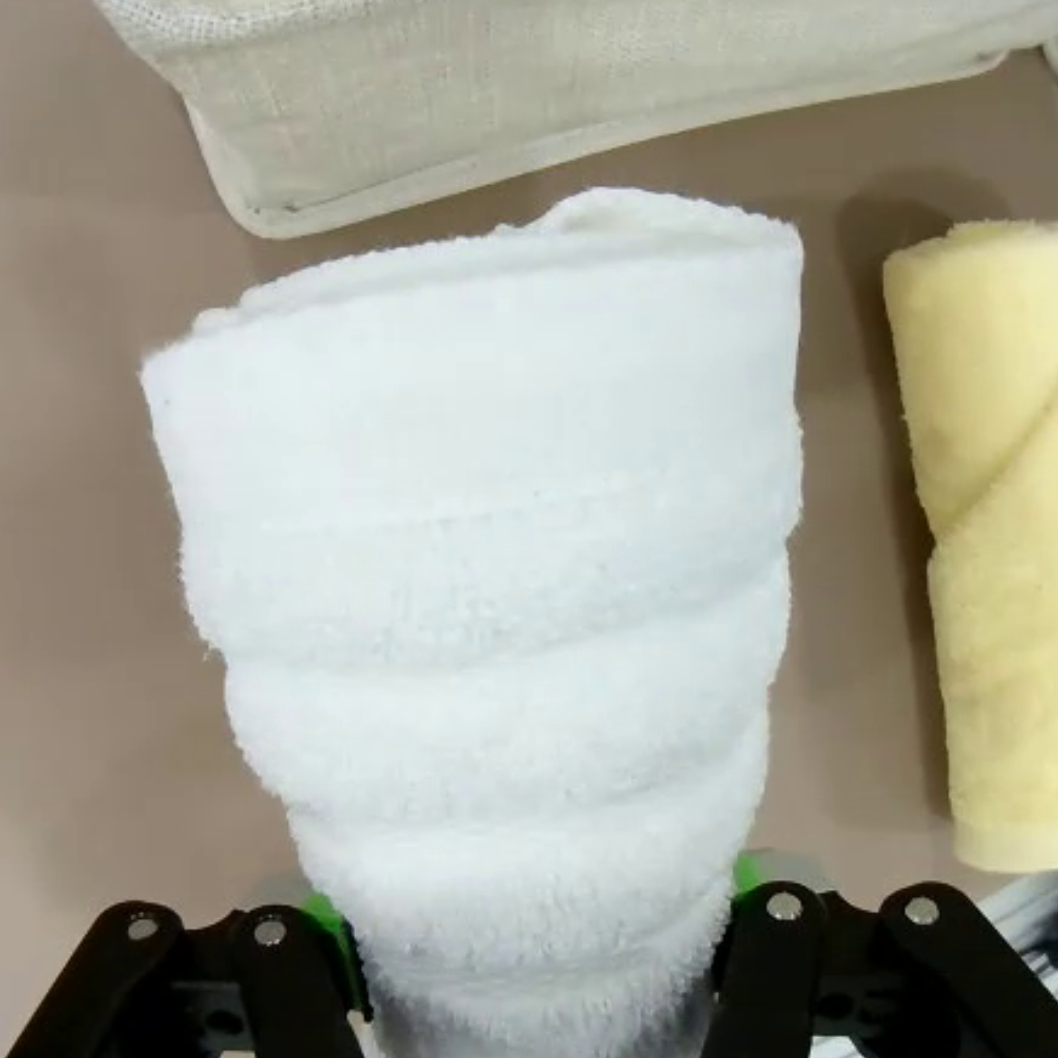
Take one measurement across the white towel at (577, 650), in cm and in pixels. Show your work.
Real size ≈ 6.4 cm
Edges: (231, 720), (788, 608)
Apparent size = √((788 - 231)² + (720 - 608)²) = 568 px
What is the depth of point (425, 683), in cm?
8.3
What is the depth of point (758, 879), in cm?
11.1
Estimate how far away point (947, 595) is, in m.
0.263
